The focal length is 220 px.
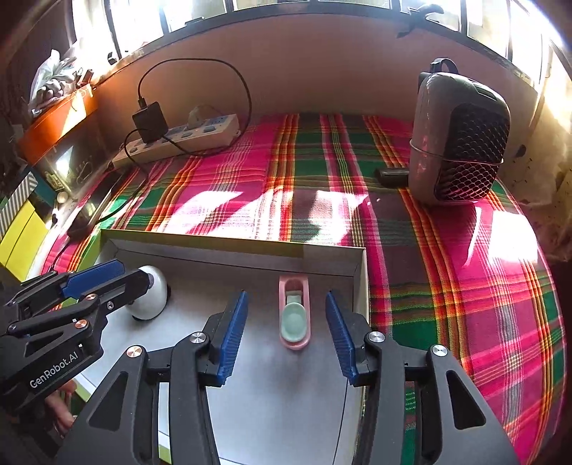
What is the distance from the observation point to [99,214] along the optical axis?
0.768ft

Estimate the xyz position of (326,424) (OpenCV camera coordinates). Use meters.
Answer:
(0.024, 0.107, 0.093)

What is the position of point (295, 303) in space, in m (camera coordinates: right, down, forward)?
(0.006, 0.036, 0.120)

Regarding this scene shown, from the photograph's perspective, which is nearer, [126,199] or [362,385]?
[362,385]

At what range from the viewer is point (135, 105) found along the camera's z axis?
33.8 cm

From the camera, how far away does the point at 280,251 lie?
0.140 meters

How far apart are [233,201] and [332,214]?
0.097 meters

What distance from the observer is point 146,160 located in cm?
30.8

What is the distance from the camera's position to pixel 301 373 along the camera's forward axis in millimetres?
115

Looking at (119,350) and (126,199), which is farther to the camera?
(126,199)

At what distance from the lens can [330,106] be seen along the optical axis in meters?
0.339

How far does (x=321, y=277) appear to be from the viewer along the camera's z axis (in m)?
0.151

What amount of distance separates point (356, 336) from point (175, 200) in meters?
0.228

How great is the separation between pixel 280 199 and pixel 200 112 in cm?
24.6

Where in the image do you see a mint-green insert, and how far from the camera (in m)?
(294,317), 0.116 m

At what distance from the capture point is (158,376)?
6.1 cm

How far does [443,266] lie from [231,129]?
32.1cm

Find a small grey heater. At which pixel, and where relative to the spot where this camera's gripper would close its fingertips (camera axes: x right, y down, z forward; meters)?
[459, 143], offset (0.140, -0.114, -0.008)

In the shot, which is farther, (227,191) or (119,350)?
(227,191)
